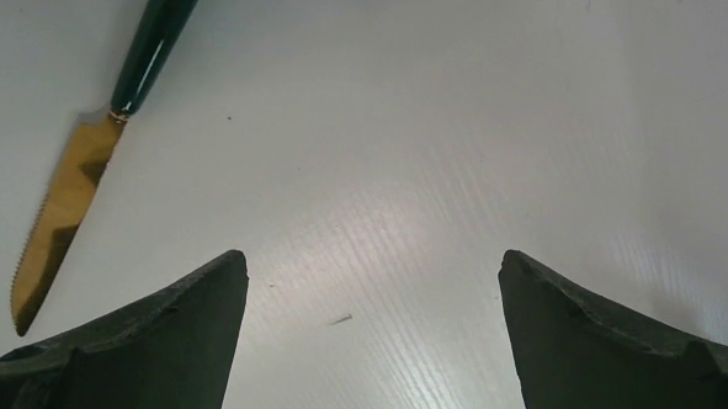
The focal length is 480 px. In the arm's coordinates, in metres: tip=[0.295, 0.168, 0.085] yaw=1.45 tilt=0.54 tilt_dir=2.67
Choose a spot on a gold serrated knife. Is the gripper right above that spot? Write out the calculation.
Gold serrated knife: at (141, 57)
Where the gripper would land: (338, 179)
Offset right in the picture ≈ -0.072 m
Offset up in the picture ≈ 0.055 m
Picture right, in the arm's axes = (cos(yaw), sin(yaw)) = (cos(1.45), sin(1.45)) = (0.121, 0.993)
Picture up, in the arm's axes = (-sin(yaw), cos(yaw)) = (-0.993, 0.121)
Move = offset right × picture right + offset up × picture up = -0.072 × (0.121, 0.993) + 0.055 × (-0.993, 0.121) = (-0.063, -0.065) m
New position = tip + move = (0.295, 0.168) + (-0.063, -0.065) = (0.232, 0.103) m
Length of the move = √((-0.063)² + (-0.065)²) = 0.091 m
Lined up (within 0.02 m)? 0.091 ≥ 0.02, so no
